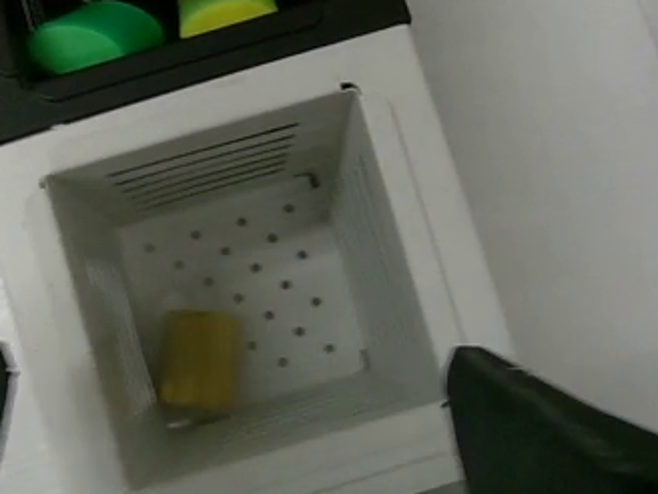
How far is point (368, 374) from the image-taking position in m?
0.26

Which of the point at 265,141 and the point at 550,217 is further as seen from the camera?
the point at 550,217

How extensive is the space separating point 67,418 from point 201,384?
3.54 inches

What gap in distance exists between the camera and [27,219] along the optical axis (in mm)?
172

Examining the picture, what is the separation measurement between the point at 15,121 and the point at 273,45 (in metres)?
0.06

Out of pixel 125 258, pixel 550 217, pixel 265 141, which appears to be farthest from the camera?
pixel 550 217

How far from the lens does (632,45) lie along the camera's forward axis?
0.33 m

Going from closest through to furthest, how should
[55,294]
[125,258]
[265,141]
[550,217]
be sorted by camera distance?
[55,294]
[265,141]
[125,258]
[550,217]

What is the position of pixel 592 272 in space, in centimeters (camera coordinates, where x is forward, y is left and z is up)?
(31.7, -10.0, -1.0)

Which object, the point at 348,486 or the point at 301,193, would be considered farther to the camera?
the point at 301,193

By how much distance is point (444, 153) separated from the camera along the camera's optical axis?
7.26 inches

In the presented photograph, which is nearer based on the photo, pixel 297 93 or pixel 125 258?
pixel 297 93

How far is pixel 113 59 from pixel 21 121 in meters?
0.03

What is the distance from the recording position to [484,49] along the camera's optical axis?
0.32 metres

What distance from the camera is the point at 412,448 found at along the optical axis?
0.18 m

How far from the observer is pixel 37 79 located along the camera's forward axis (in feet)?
0.59

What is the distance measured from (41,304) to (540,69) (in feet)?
0.74

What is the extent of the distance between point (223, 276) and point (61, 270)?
11.0cm

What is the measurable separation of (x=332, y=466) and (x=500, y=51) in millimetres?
204

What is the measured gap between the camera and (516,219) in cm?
31.6

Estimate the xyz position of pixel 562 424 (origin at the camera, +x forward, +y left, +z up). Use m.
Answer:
(0.104, -0.029, -0.022)

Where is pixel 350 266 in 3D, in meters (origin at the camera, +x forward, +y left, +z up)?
(0.274, -0.006, -0.007)

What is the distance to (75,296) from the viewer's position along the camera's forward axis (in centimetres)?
17.2
